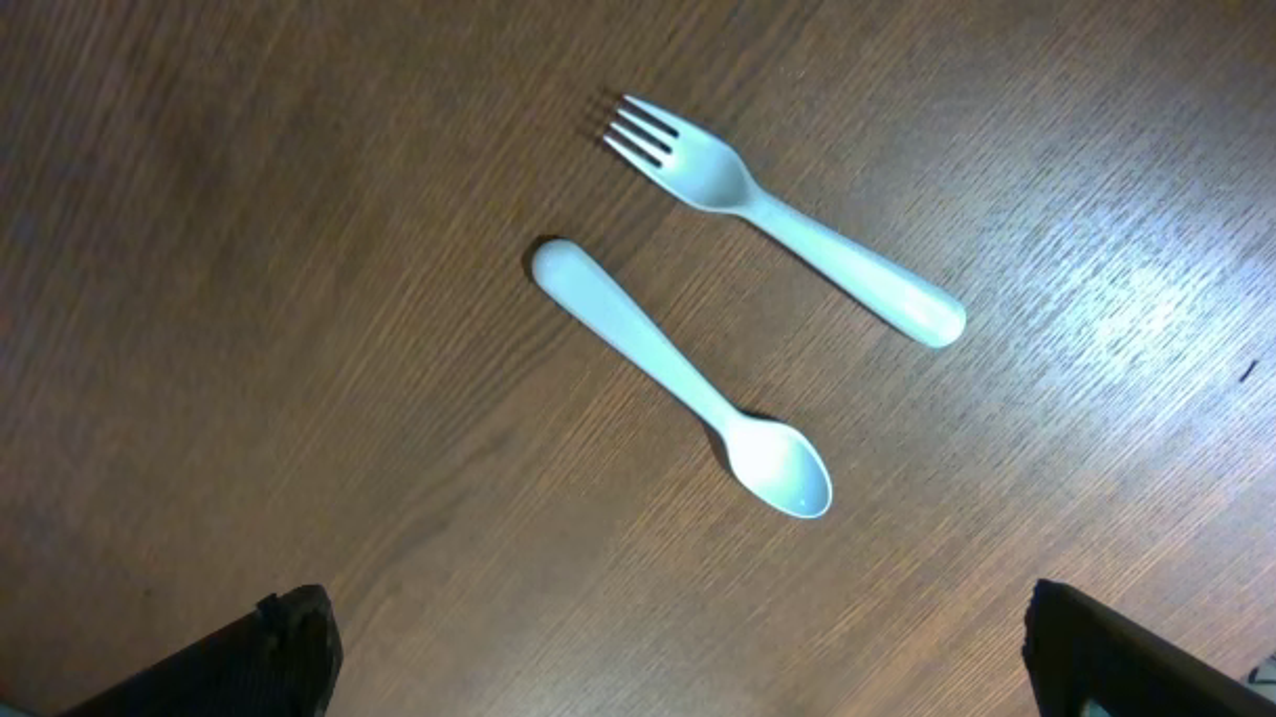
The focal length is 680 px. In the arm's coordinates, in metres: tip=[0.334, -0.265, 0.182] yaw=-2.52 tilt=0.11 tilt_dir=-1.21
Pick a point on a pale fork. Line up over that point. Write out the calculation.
Pale fork: pixel (682, 156)
Going straight down, the gripper lands at: (654, 310)
Offset right in the picture ≈ 0.010 m
Offset up in the picture ≈ 0.059 m
Picture right, in the arm's axes = (cos(yaw), sin(yaw)) = (cos(-2.52), sin(-2.52)) = (-0.813, -0.582)
Picture up, in the arm's axes = (-sin(yaw), cos(yaw)) = (0.582, -0.813)
Move = offset right × picture right + offset up × picture up = 0.010 × (-0.813, -0.582) + 0.059 × (0.582, -0.813) = (0.026, -0.054) m
Target = tip + move = (0.334, -0.265) + (0.026, -0.054) = (0.360, -0.319) m
Length of the move = √(0.026² + (-0.054)²) = 0.060 m
Lined up before moving (within 0.02 m)? 0.060 ≥ 0.02, so no
